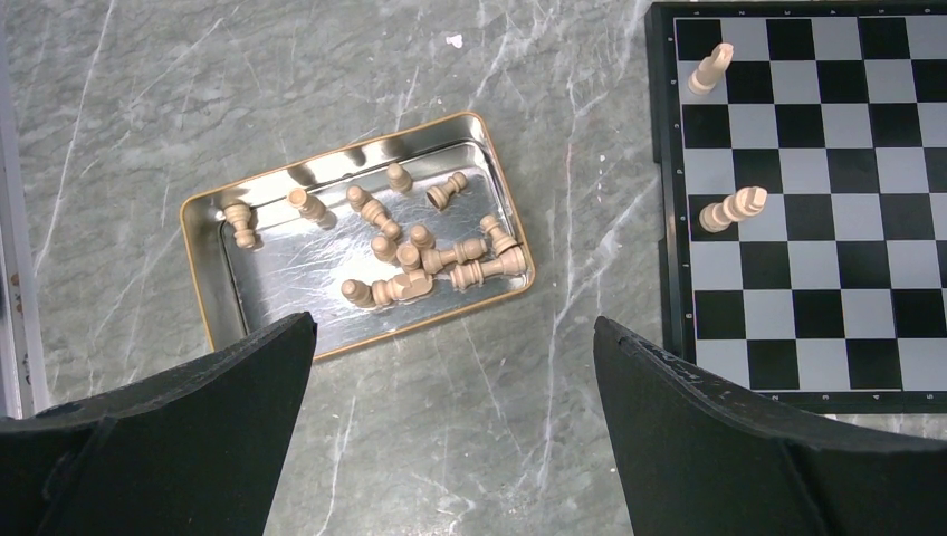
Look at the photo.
<question>Could the gripper sweep through the whole left half of the photo and hit the part of the board near (803, 293)?
(A) yes
(B) no</question>
<answer>(B)</answer>
<question>To get the tray near (274, 279) more centred, should the arm rotate the camera a bit left?
(A) yes
(B) no</question>
<answer>(A)</answer>
